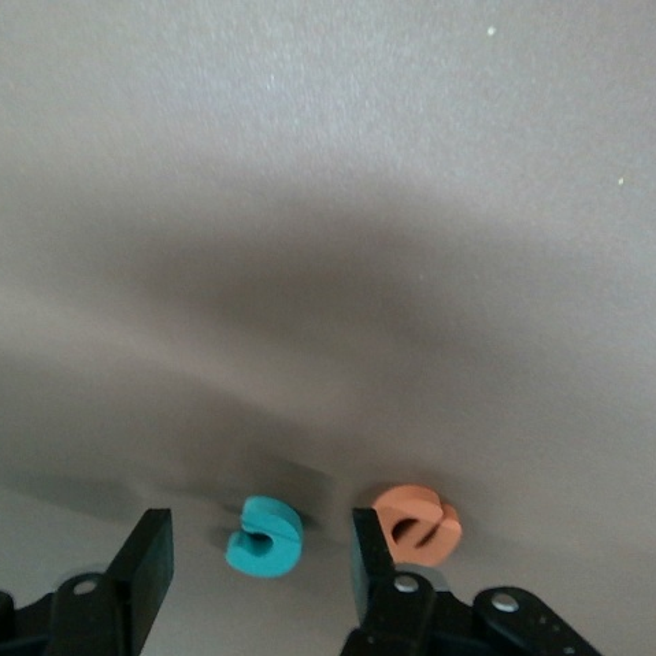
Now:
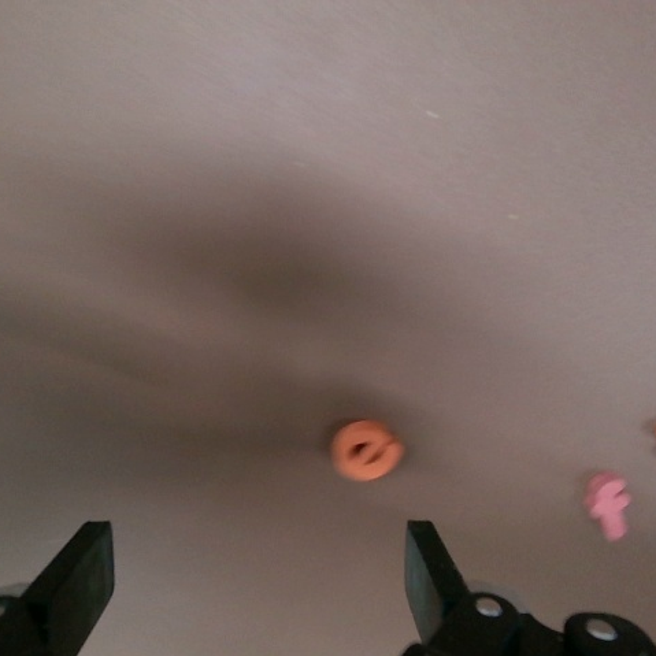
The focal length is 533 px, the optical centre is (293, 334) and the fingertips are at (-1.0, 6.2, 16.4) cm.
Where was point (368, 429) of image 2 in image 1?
[414, 497]
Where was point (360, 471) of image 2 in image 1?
[411, 556]
